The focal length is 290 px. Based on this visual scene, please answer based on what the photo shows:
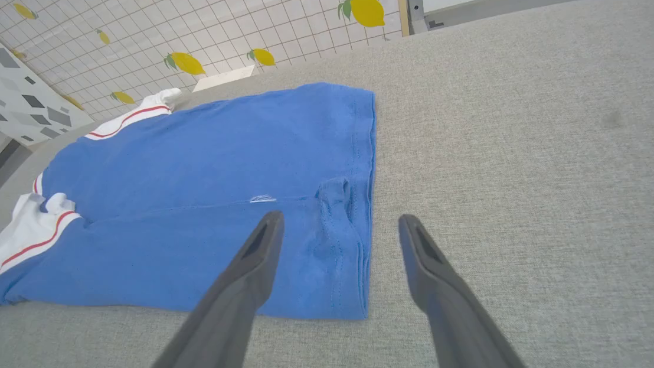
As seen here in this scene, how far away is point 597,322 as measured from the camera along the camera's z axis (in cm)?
13.9

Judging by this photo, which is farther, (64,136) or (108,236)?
(64,136)

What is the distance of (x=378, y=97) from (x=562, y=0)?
98.9 centimetres

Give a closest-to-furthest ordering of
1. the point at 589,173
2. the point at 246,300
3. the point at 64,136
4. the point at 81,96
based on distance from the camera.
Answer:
the point at 246,300
the point at 589,173
the point at 64,136
the point at 81,96

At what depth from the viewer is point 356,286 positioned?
0.178m

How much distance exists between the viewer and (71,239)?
0.286 meters

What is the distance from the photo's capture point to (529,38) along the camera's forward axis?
28.4 centimetres

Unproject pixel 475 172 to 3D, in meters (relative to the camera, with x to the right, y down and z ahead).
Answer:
(0.106, -0.008, 0.205)

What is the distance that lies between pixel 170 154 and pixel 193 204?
99 millimetres

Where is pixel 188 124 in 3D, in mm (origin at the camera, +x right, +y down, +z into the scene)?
(-173, -75, 369)

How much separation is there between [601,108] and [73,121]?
1652 millimetres

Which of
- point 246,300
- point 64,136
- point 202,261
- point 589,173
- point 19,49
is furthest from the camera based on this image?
point 19,49

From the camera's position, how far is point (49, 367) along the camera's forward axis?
231mm

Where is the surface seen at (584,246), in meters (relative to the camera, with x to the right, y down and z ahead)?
(0.146, 0.036, 0.159)

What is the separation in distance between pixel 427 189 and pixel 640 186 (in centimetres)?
12.5

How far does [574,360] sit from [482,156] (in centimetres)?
13.2

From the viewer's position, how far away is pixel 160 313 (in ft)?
0.732

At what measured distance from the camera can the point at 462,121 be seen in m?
0.238

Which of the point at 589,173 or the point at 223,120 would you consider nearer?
the point at 589,173

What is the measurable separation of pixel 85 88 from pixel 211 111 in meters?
1.074

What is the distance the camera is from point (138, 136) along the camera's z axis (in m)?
0.374

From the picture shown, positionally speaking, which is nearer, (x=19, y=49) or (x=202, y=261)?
(x=202, y=261)

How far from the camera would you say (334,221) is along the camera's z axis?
203 millimetres
